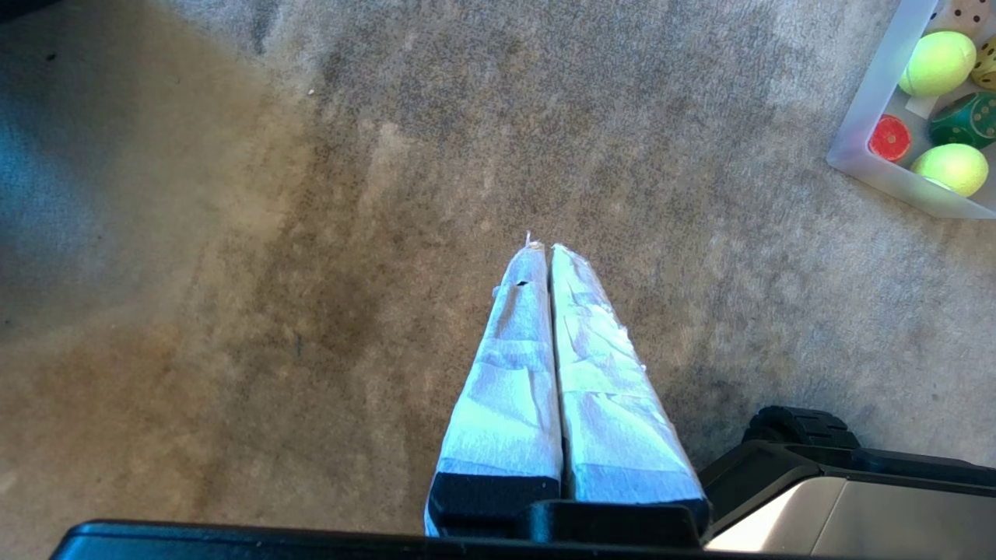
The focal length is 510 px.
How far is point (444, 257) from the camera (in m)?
0.572
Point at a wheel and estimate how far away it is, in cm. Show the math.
Location: (787, 425)
Edges: (750, 423), (848, 429)
Span in the image = sqrt((848 - 750)^2 + (429 - 423)^2) = 98 px
Real span ≈ 10.3 cm
Depth = focal length * real span / span in the image = 510 * 10.3 / 98 = 53.6 cm
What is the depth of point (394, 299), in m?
0.572
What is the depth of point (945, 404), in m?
0.593
